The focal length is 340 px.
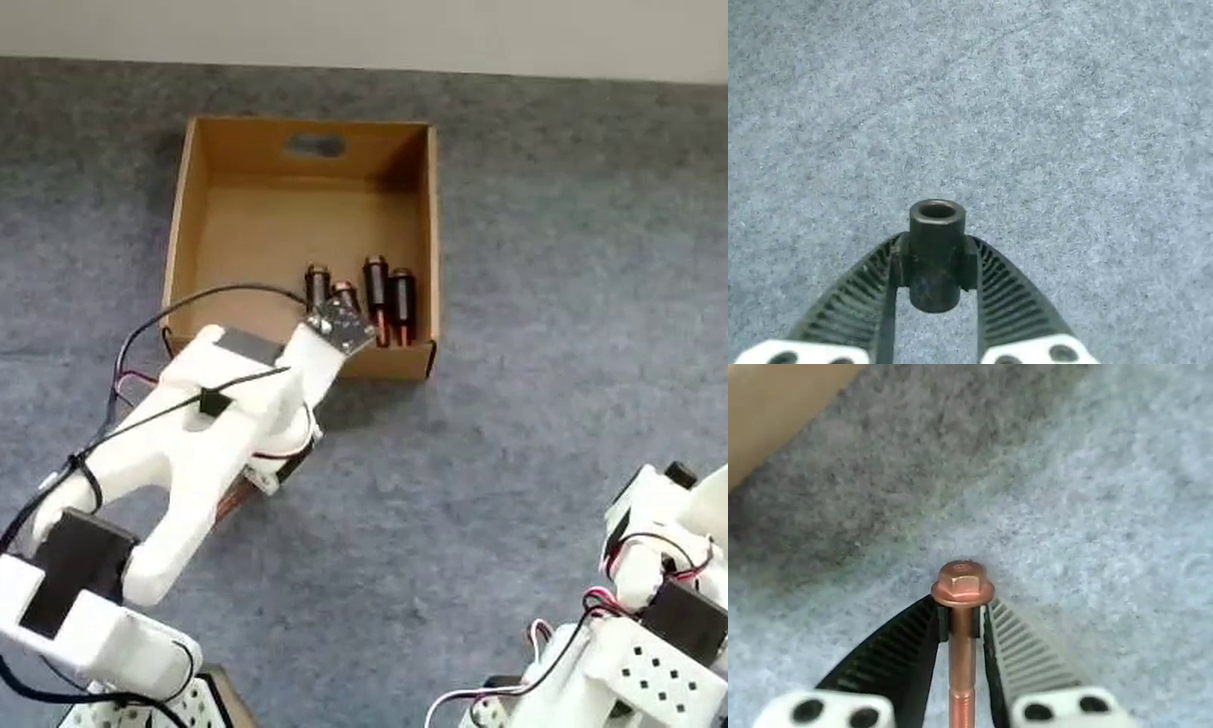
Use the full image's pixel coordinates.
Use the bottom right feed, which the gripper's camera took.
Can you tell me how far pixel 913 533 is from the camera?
0.110 metres

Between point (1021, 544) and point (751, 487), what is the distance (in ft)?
0.276

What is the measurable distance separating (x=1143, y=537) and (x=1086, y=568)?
20 millimetres

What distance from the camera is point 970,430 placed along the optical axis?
95 mm

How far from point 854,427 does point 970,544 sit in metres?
0.049

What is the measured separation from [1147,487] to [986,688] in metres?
0.098

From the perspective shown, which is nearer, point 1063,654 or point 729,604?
point 1063,654

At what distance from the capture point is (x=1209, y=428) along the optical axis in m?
0.095

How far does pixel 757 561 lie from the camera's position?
0.114 meters

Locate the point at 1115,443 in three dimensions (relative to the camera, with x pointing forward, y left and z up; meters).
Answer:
(0.097, -0.041, 0.029)

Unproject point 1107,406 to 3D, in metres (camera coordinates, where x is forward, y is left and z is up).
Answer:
(0.092, -0.037, 0.037)

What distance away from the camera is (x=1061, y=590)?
121 millimetres

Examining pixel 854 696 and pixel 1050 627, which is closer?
pixel 854 696

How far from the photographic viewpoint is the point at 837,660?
13.7 centimetres

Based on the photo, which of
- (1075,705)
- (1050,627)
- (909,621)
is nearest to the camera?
(1075,705)

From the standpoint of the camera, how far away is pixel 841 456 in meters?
0.098

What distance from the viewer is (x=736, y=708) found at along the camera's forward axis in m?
0.151
